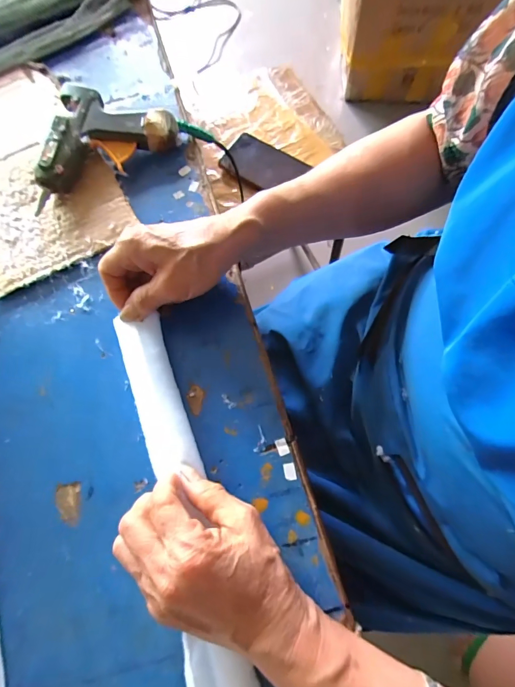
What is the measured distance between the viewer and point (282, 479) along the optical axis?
26.9 centimetres

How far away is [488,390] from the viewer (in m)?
0.172

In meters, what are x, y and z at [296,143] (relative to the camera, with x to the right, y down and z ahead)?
(0.067, -0.344, 0.618)

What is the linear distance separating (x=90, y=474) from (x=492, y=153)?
0.346 metres

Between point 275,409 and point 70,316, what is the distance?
7.79 inches

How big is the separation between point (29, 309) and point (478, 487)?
0.376m

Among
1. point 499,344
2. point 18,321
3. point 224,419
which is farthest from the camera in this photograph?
point 18,321

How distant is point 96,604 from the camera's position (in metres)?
0.252

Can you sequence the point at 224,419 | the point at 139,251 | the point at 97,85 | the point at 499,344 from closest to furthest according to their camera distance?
the point at 499,344, the point at 139,251, the point at 224,419, the point at 97,85

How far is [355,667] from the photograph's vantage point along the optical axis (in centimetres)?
19.6

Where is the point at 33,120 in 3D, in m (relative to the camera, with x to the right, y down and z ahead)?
(-0.237, -0.236, 0.380)

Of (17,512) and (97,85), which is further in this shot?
(97,85)

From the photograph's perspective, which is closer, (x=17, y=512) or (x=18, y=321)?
(x=17, y=512)

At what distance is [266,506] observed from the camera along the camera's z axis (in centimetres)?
26.3

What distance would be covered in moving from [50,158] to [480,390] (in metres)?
0.386

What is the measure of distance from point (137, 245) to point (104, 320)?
0.299 ft

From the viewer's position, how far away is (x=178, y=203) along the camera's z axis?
1.138ft

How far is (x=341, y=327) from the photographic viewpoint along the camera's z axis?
0.348 meters

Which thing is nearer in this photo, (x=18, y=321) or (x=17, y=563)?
(x=17, y=563)

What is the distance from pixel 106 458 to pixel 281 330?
0.192 metres

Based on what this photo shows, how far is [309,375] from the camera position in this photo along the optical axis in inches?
13.53

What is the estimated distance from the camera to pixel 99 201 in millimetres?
343

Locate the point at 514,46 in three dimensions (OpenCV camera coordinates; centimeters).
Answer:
(14.6, -16.9, 20.3)
